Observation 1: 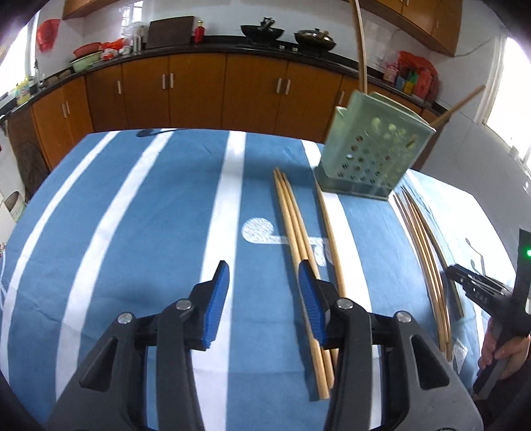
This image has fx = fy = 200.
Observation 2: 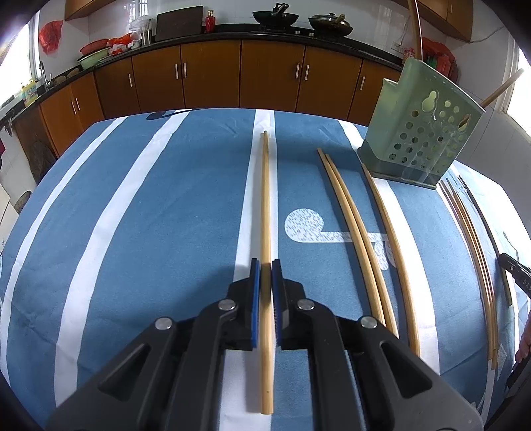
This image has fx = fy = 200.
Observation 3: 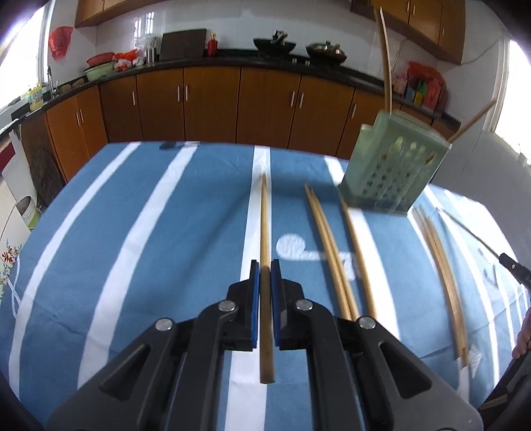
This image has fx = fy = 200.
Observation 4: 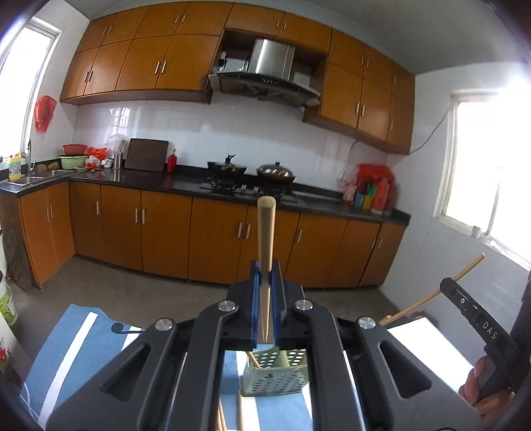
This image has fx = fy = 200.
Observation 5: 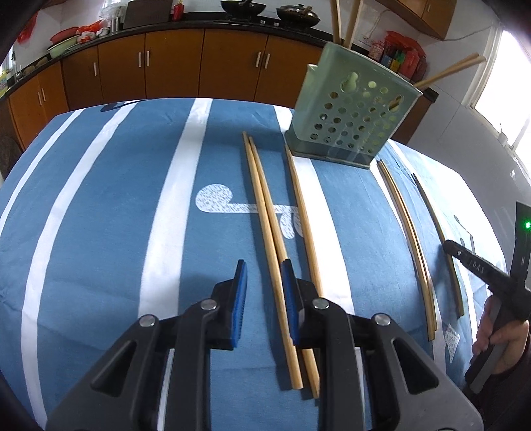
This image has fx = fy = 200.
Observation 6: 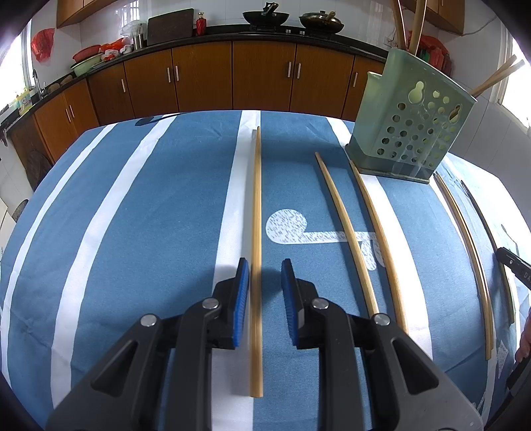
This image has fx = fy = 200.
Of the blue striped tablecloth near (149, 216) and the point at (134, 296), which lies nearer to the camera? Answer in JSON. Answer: {"answer": "point at (134, 296)"}
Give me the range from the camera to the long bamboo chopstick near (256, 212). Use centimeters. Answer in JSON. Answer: {"answer_cm": 15.9}
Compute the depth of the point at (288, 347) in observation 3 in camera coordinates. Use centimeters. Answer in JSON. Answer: {"answer_cm": 6.2}
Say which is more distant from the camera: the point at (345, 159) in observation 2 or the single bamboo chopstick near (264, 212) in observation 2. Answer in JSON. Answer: {"answer": "point at (345, 159) in observation 2"}
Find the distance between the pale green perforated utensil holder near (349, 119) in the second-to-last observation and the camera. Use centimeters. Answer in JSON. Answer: {"answer_cm": 19.8}
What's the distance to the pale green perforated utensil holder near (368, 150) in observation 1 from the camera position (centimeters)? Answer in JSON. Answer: {"answer_cm": 21.7}
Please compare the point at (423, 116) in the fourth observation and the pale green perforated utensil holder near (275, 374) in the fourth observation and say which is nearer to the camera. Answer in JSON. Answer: {"answer": "pale green perforated utensil holder near (275, 374) in the fourth observation"}
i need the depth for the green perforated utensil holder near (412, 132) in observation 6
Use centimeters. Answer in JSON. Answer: {"answer_cm": 15.8}
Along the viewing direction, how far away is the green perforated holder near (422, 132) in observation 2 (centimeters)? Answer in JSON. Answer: {"answer_cm": 15.3}
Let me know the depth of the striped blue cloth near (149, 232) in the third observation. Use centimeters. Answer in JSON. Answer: {"answer_cm": 19.7}
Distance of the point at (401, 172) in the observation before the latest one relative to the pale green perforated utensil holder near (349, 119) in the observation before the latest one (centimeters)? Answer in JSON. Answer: {"answer_cm": 18.2}
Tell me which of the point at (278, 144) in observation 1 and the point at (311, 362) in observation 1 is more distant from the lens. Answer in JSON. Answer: {"answer": "point at (278, 144) in observation 1"}
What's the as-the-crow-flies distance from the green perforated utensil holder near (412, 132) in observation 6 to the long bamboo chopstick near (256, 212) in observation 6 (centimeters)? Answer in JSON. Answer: {"answer_cm": 18.0}
